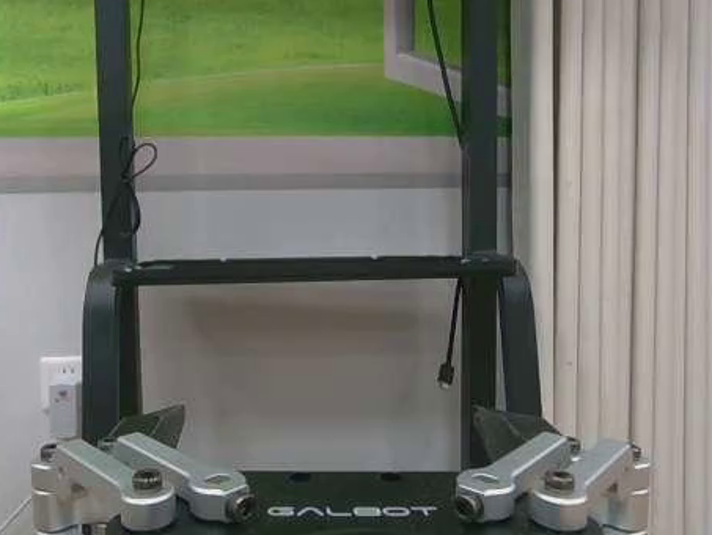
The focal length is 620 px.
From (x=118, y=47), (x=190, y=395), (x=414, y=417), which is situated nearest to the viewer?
(x=118, y=47)

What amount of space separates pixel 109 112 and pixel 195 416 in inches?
19.12

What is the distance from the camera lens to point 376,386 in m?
1.035

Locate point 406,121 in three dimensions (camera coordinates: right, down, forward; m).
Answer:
(0.080, -0.237, 1.017)

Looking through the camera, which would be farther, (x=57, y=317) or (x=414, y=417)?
(x=414, y=417)

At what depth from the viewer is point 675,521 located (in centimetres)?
99.4

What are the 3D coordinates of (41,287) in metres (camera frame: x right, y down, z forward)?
(-0.484, 0.030, 0.905)

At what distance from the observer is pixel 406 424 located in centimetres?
105.2

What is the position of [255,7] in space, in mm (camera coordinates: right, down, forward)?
(-158, -406, 951)

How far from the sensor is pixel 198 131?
3.099 ft

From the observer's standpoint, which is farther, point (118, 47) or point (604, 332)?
point (604, 332)

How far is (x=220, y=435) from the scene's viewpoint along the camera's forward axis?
0.982 meters

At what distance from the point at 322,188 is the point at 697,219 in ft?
1.869

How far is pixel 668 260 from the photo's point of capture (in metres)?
0.967

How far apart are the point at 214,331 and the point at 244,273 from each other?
0.320 metres

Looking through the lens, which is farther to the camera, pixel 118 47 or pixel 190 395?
pixel 190 395

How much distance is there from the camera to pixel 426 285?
104.3 centimetres

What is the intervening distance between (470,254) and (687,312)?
14.18 inches

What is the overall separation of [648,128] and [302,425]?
702 mm

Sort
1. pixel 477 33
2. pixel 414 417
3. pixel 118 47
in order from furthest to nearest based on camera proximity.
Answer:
pixel 414 417, pixel 477 33, pixel 118 47

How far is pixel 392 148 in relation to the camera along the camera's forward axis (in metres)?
1.015

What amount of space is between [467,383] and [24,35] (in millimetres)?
840

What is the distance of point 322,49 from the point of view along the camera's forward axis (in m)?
0.979
